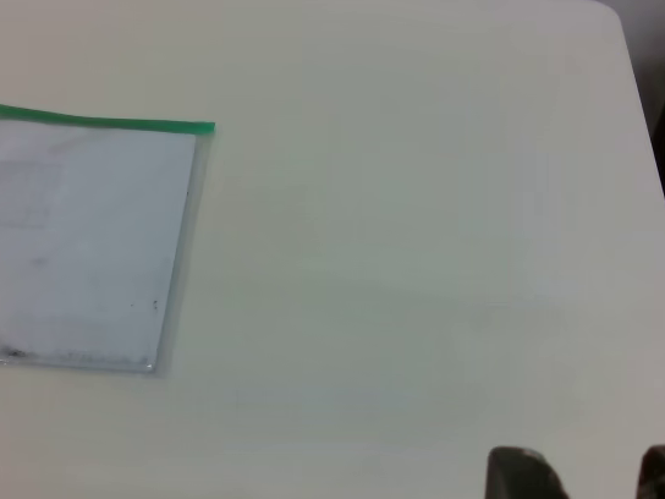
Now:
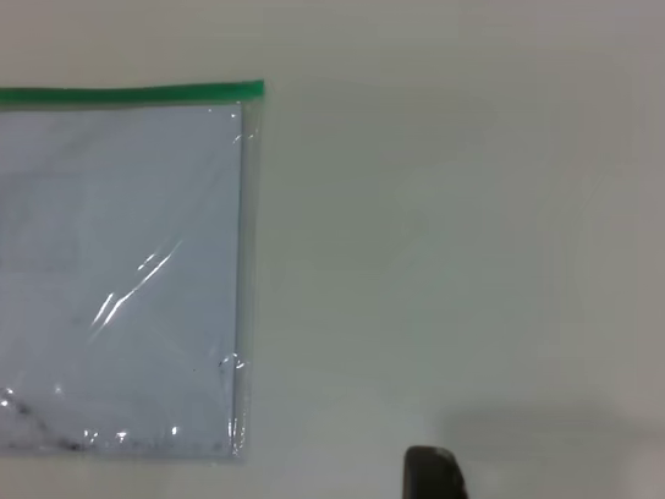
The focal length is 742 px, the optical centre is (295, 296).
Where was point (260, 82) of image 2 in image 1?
[213, 123]
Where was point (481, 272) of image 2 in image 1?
[366, 257]
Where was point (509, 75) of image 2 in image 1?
[393, 141]
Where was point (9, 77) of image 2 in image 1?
[15, 99]
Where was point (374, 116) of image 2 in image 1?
[295, 154]
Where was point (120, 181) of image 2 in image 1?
[92, 173]
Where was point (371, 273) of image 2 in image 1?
[283, 251]
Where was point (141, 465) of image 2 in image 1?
[73, 371]
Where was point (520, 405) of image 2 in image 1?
[391, 348]
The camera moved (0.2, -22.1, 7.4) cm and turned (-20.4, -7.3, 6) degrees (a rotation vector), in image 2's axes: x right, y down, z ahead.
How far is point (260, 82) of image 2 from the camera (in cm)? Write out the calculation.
Same point in image 1: (213, 123)
Lens distortion: small
With the camera's turn undone = (213, 123) rotated by (20.4, 7.3, -6) degrees = (267, -186)
Parallax in y = -186 - 82 = -268 px
Pixels from centre = -186 - 296 = -482 px
Depth = (focal length * move down - pixels from centre * move ahead) / parallax = (742 * (-22.1) - (-482) * 7.4) / (-268) = (-16398.2 - (-3566.8)) / (-268) = -12831.4 / (-268) = 47.9 cm
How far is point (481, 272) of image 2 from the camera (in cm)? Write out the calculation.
Same point in image 1: (366, 257)
Lens distortion: small
With the camera's turn undone = (366, 257) rotated by (20.4, 7.3, -6) degrees = (455, -43)
Parallax in y = -43 - 272 = -315 px
Pixels from centre = -43 - 296 = -339 px
Depth = (focal length * move down - pixels from centre * move ahead) / parallax = (742 * (-22.1) - (-339) * 7.4) / (-315) = (-16398.2 - (-2508.6)) / (-315) = -13889.6 / (-315) = 44.1 cm
